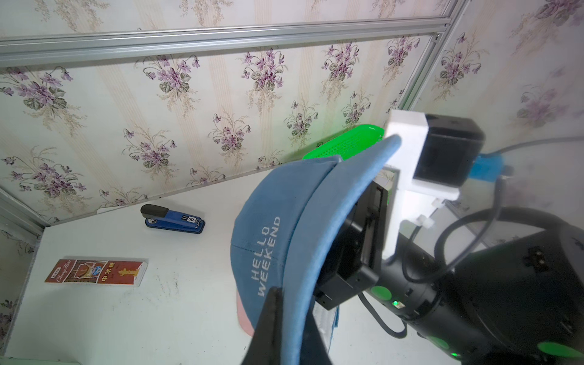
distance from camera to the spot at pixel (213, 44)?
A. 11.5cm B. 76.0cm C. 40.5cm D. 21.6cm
C
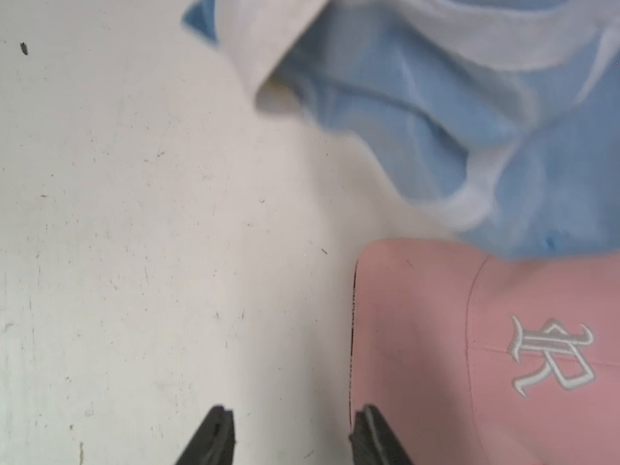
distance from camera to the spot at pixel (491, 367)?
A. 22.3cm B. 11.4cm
A
